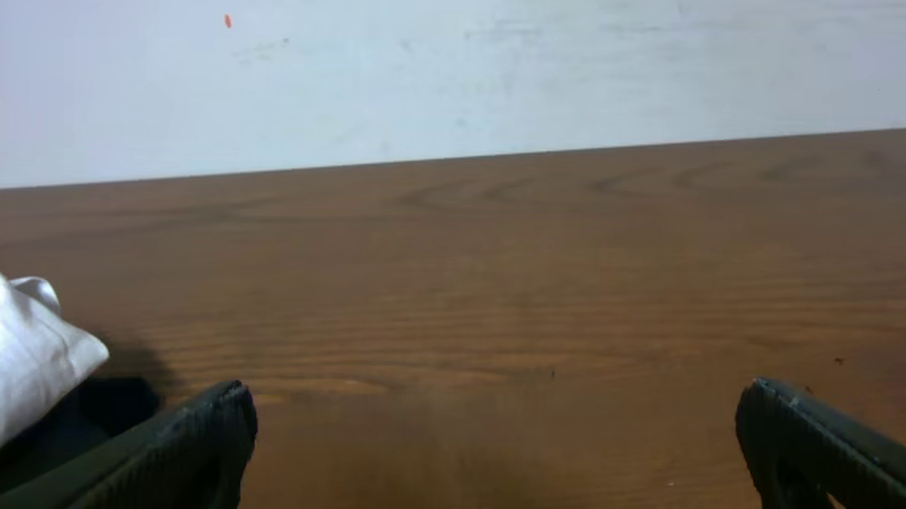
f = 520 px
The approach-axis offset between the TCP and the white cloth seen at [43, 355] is 102 millimeters.
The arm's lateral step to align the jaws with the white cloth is 196 millimeters to the left.
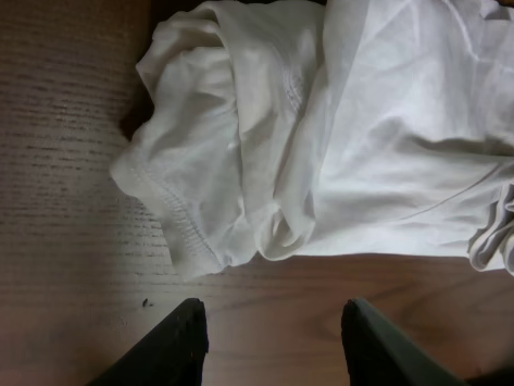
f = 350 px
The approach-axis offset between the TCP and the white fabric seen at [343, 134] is 90 millimeters.
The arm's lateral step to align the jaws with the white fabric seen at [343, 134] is 33 millimeters to the right.
